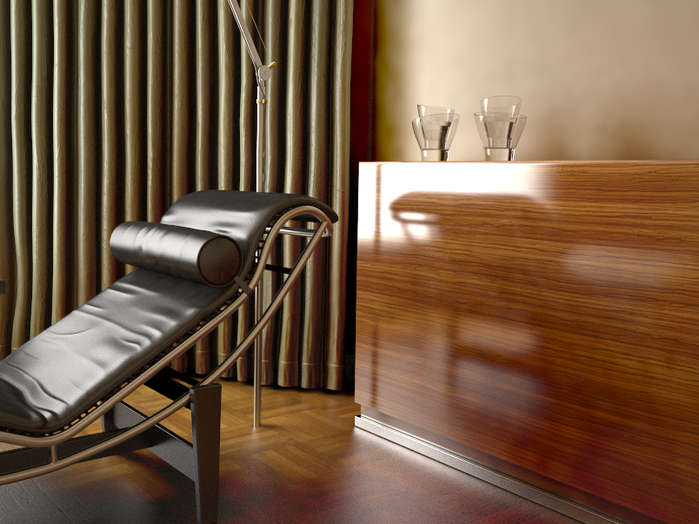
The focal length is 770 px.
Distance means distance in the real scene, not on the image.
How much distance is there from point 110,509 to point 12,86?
1.89 meters

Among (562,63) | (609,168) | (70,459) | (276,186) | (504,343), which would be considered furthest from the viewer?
(276,186)

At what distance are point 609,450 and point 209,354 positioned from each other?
1797 millimetres

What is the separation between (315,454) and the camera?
237 centimetres

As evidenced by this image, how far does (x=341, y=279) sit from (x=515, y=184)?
3.55ft

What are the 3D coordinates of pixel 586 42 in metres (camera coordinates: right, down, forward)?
(0.73, -0.68, 2.34)

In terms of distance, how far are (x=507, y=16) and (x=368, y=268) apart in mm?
977

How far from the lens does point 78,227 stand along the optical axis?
308 cm

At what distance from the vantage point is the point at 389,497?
6.83 ft

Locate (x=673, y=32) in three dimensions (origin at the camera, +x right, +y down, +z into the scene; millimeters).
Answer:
(903, -640, 2127)

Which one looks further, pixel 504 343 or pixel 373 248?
pixel 373 248

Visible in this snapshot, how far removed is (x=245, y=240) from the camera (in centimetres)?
194

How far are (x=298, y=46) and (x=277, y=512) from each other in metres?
1.75

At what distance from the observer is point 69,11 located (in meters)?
3.03

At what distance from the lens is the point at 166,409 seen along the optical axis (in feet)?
5.96

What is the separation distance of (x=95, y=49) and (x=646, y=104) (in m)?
2.09

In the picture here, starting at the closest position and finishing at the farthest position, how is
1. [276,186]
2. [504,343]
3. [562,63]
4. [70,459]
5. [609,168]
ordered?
1. [70,459]
2. [609,168]
3. [504,343]
4. [562,63]
5. [276,186]

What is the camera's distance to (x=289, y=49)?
2947mm

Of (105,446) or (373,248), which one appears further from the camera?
(373,248)

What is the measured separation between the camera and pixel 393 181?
7.91 ft

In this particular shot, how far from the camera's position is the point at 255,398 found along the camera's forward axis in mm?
2609

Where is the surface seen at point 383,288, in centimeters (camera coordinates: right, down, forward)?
(11, 9, 248)

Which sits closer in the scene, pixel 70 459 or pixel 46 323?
pixel 70 459
